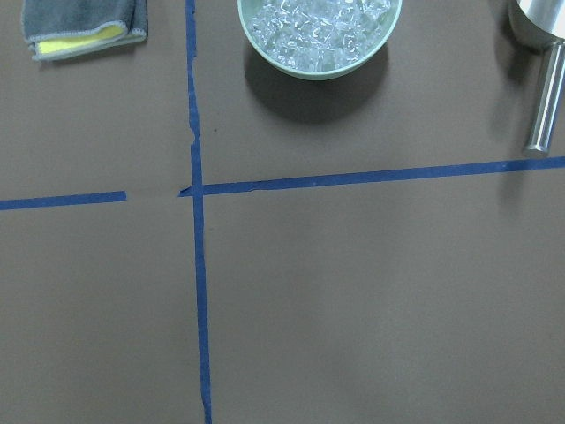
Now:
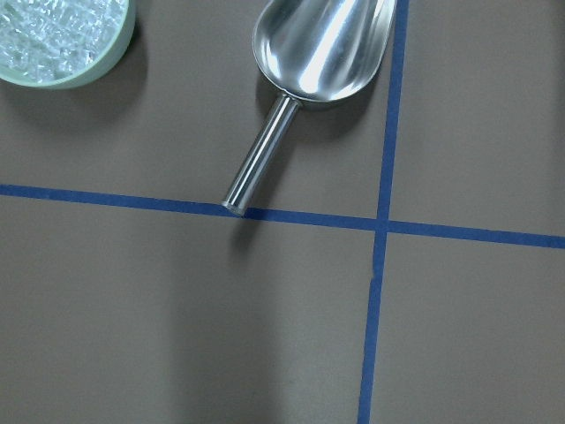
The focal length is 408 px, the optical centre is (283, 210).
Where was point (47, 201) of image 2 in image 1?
[313, 188]
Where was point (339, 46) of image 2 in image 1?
out of view
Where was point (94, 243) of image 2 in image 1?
[365, 219]
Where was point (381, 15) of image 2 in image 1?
out of view
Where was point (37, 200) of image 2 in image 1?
[304, 189]
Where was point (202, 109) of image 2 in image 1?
[447, 79]
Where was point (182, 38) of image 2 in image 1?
[415, 19]
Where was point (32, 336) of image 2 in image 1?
[320, 316]
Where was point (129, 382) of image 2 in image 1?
[424, 345]
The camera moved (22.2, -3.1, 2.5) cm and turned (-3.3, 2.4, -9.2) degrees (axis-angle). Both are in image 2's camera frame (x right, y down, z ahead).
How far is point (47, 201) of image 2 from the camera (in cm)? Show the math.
Same point in image 1: (313, 188)
Lens distortion: small
Corrected for the turn = (313, 188) rotated by (3.3, -2.4, 9.2) degrees = (301, 168)
Shift in x = 301 - 47 = 254 px
Pixels from centre = 301 - 283 = 18 px
Depth = (focal length * move right - pixels from centre * move ahead) / shift = (408 * 22.2 - 18 * 2.5) / 254 = (9057.6 - 45) / 254 = 9012.6 / 254 = 35.5 cm
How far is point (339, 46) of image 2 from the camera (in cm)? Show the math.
Same point in image 1: out of view, so can't triangulate
Estimated depth ≈ 31.6 cm
